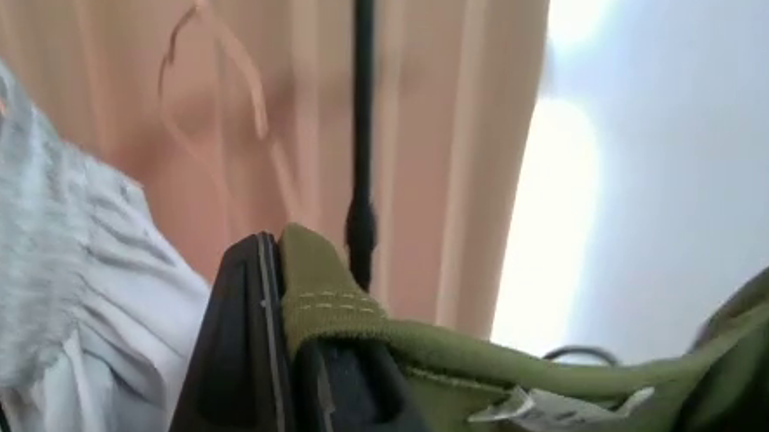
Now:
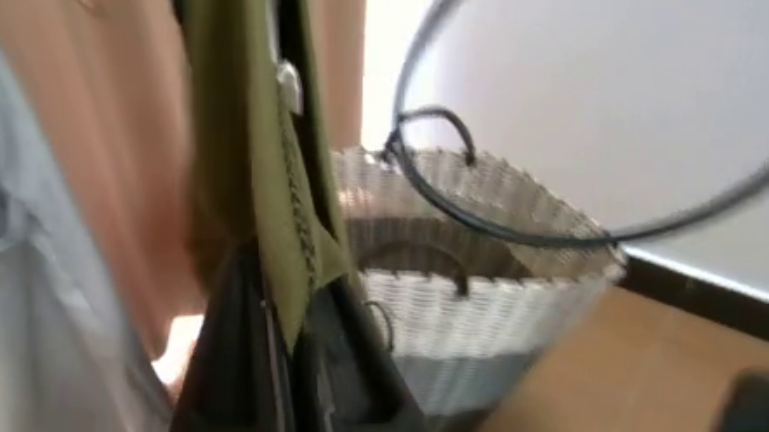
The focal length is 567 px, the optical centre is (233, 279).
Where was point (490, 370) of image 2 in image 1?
out of view
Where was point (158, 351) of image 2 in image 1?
out of view
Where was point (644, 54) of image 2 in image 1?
out of view
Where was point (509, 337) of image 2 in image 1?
out of view
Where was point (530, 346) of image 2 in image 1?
out of view
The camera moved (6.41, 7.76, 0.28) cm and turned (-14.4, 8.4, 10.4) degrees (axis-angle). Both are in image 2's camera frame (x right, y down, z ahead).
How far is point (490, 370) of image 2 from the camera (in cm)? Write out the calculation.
Match in image 1: out of view, so can't triangulate
Estimated depth ~ 76.1 cm
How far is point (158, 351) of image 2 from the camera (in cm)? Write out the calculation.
Match in image 1: out of view, so can't triangulate
Estimated depth ~ 113.2 cm
